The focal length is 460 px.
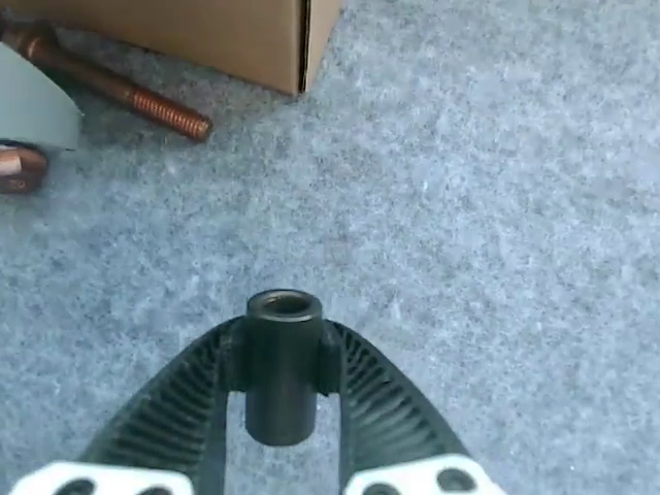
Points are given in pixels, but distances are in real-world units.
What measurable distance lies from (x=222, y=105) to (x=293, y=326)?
0.10 metres

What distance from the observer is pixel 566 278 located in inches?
6.36

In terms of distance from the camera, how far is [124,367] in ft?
0.48

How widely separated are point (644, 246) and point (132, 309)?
0.18 metres

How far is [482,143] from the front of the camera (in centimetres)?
17.1

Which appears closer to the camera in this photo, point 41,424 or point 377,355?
point 377,355

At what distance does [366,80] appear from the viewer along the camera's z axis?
17.3 centimetres

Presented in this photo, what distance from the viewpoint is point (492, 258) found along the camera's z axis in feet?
0.53

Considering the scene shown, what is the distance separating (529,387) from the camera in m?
0.15

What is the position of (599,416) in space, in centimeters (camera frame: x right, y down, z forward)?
(8.5, 5.5, 15.2)

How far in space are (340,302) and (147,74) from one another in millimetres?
107

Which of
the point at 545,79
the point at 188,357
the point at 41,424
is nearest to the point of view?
the point at 188,357

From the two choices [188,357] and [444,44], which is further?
[444,44]

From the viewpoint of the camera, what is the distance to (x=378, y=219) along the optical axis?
0.16m

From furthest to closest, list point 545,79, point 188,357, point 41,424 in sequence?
1. point 545,79
2. point 41,424
3. point 188,357

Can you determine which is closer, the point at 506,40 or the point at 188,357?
the point at 188,357

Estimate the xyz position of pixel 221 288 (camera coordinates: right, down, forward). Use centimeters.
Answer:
(-3.8, 1.3, 15.3)

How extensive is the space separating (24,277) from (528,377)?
0.17 metres

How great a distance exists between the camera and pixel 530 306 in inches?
6.24

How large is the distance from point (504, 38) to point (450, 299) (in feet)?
0.34

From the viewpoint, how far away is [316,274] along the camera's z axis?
0.510 ft

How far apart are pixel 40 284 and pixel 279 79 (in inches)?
4.06

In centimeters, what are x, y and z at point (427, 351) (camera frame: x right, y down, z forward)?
(2.9, 3.4, 15.3)
